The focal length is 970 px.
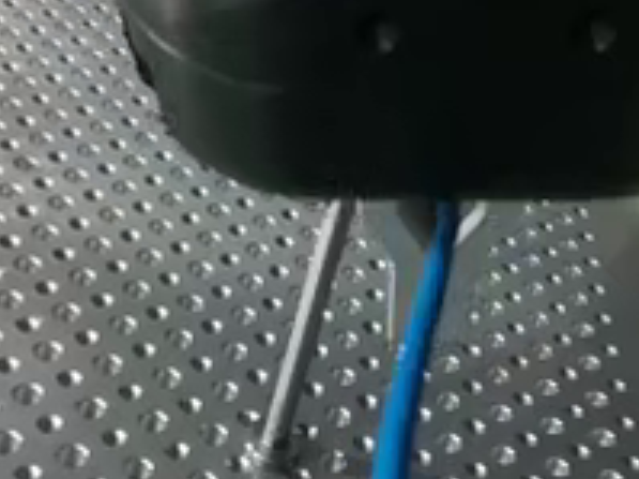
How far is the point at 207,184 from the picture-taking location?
1.396 ft

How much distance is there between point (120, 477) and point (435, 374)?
125 millimetres

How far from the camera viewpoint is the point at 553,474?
33.6 cm

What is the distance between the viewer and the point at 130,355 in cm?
33.7

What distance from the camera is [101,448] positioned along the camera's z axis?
30.4cm

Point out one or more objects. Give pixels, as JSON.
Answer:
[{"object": "blue cable", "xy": [402, 419]}]

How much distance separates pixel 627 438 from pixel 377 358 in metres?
0.098

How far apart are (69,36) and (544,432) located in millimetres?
305

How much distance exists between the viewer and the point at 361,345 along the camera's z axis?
14.41 inches

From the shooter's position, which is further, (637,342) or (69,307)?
(637,342)

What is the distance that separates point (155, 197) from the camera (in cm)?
40.9

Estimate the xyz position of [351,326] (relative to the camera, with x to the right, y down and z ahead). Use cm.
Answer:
(1.2, 3.3, 37.4)

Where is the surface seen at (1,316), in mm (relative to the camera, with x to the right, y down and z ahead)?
(-109, 26, 338)

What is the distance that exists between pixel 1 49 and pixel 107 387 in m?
0.220

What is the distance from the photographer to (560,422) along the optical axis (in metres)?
0.358

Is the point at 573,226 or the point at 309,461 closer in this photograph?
the point at 309,461

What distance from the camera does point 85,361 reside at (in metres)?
0.330

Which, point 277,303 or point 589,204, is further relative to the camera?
point 589,204
